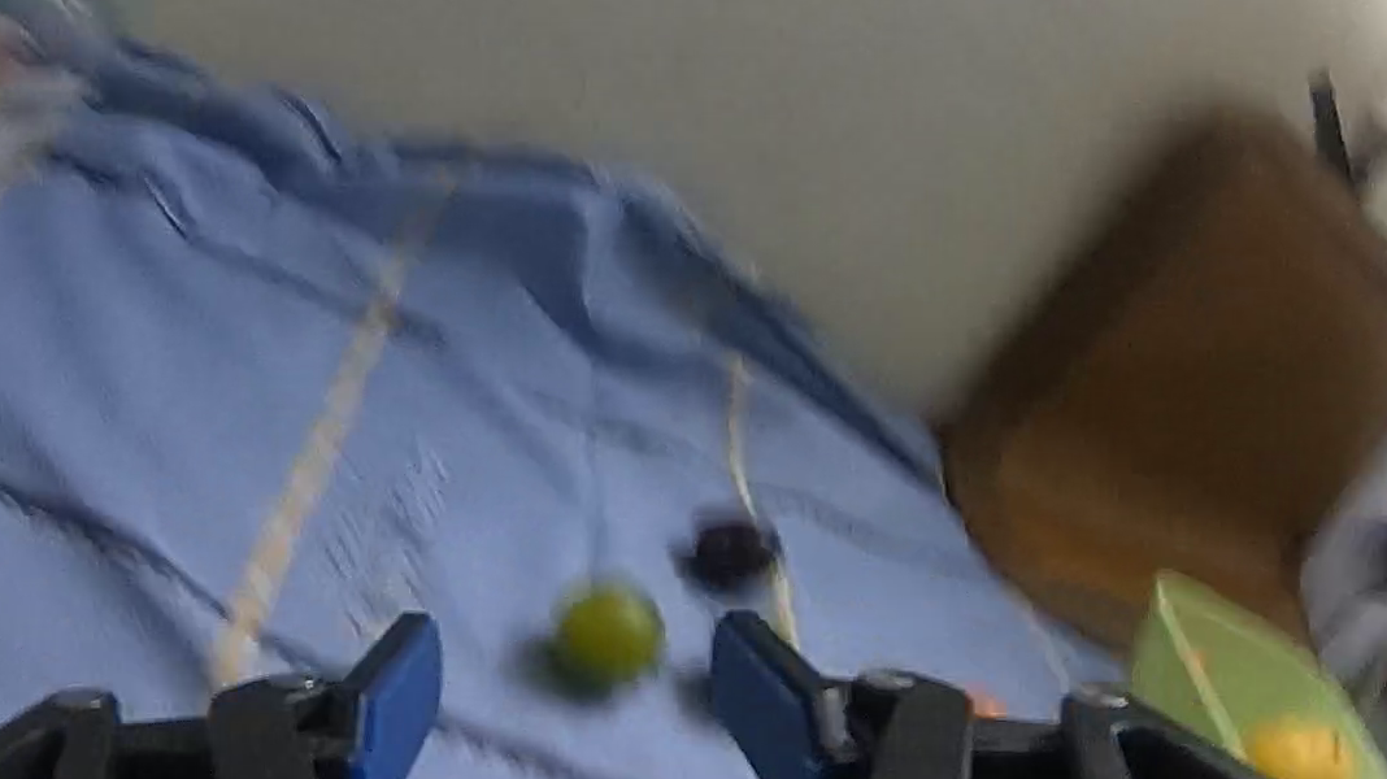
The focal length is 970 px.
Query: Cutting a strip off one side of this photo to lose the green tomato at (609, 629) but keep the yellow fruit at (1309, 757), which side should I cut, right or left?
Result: Left
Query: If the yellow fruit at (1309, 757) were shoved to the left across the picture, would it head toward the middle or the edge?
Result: The middle
